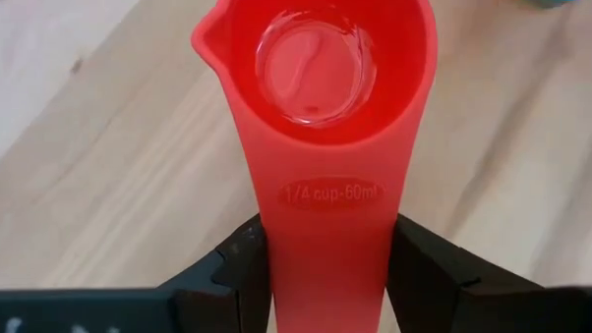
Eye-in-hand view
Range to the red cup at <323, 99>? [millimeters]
Roughly 87 mm from the viewpoint.
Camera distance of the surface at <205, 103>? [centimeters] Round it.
The depth is 15 cm.
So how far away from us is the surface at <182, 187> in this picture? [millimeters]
Maybe 144 mm.
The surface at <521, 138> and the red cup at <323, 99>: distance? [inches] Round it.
The distance is about 5 in.
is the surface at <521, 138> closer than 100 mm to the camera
Nope
